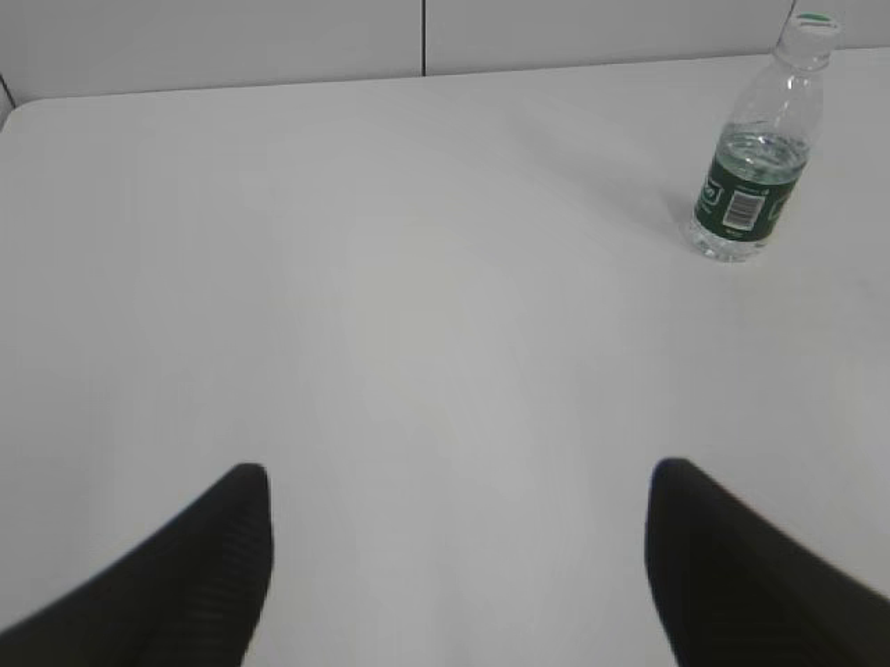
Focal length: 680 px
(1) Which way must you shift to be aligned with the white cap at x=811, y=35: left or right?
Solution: Right
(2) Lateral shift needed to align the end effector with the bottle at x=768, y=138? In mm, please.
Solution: Right by 210 millimetres
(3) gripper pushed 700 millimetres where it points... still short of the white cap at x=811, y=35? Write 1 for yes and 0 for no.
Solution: 0
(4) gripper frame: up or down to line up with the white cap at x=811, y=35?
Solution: Up
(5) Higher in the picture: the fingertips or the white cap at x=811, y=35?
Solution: The white cap at x=811, y=35
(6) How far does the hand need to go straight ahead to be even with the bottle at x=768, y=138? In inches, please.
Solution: ~14.7 inches
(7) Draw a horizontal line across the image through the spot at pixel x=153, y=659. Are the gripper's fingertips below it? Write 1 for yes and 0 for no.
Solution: 0
